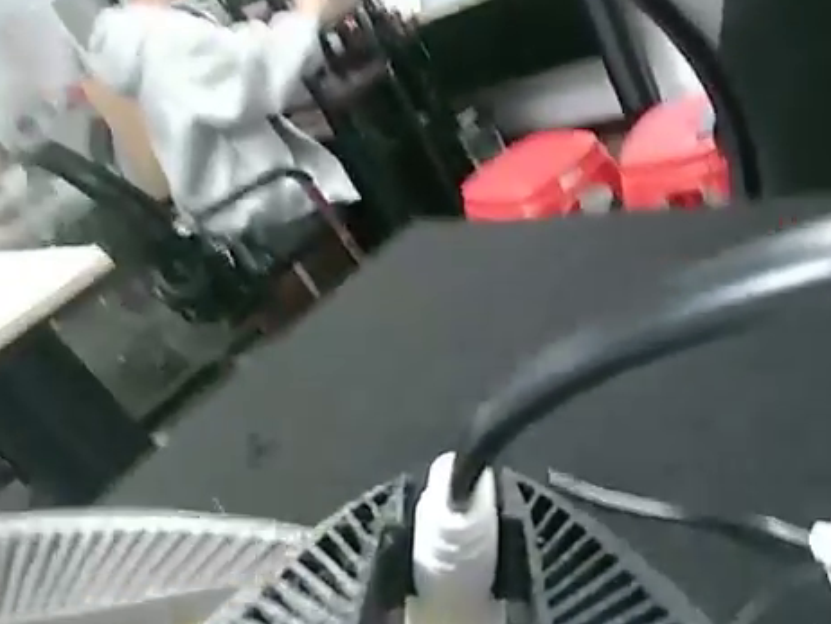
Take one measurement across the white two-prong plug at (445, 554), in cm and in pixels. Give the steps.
Actual span: about 1.2 cm
Endpoints: (412, 554), (497, 554)
Span in pixels = 497 - 412 = 85 px
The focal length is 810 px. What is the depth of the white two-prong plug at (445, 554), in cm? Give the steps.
Distance from the camera = focal length * actual span / span in pixels = 810 * 1.2 / 85 = 11.4 cm
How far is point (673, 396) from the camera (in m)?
0.416
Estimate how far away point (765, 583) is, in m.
0.309
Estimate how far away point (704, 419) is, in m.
0.393
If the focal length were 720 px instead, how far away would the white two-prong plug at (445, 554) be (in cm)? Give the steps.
Distance from the camera = focal length * actual span / span in pixels = 720 * 1.2 / 85 = 10.2 cm
